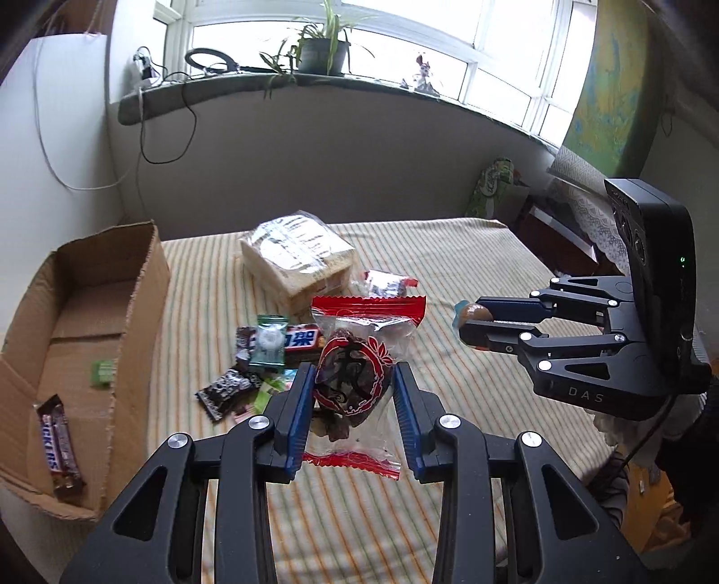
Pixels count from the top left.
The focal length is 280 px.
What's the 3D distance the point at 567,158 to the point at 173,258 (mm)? 1362
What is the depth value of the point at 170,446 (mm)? 60
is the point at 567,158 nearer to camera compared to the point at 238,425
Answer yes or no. No.
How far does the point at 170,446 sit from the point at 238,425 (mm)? 24
